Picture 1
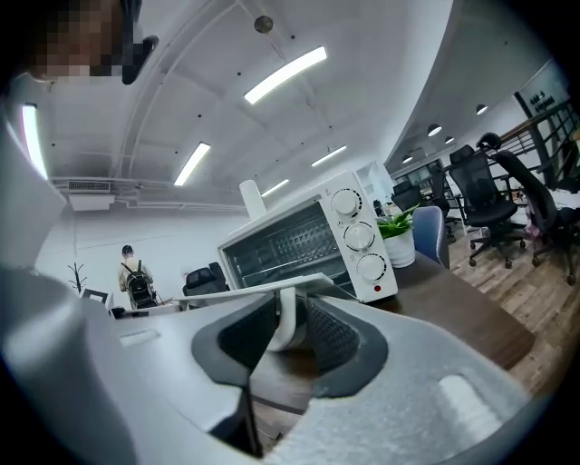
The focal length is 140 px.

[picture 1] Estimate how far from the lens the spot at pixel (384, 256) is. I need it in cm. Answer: 20.1
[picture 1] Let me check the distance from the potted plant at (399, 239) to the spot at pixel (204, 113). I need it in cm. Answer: 321.4
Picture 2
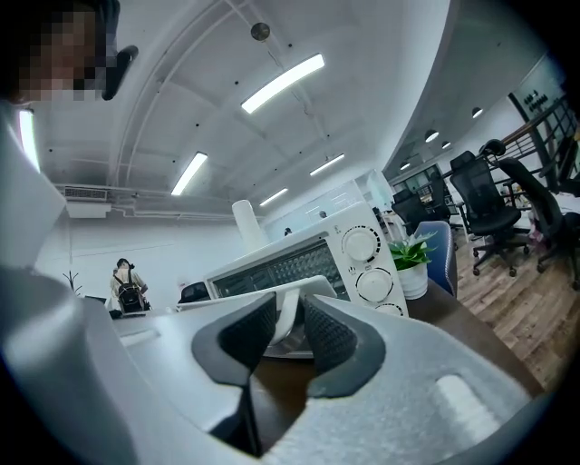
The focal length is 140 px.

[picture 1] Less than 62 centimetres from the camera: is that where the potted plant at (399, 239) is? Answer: yes
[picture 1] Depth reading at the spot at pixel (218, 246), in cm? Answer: 35.9
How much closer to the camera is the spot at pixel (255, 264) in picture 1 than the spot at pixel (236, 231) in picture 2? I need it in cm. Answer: 438.5
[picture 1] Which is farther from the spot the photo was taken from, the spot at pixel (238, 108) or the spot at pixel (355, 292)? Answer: spot at pixel (238, 108)
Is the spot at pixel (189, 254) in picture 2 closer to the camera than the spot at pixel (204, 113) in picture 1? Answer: no
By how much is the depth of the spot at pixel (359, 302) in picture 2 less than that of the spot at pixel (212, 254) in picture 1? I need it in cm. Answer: 335.4
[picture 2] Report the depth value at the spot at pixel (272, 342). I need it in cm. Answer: 8.8
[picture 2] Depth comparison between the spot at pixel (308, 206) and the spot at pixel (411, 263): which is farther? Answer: spot at pixel (308, 206)
